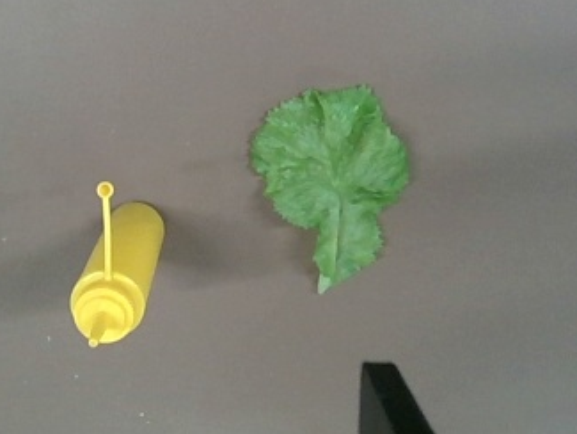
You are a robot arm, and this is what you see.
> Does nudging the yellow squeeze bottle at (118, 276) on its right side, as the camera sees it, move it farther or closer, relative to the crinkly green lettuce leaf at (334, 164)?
farther
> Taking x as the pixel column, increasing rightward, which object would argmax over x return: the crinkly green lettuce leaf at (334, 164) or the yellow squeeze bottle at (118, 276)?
the crinkly green lettuce leaf
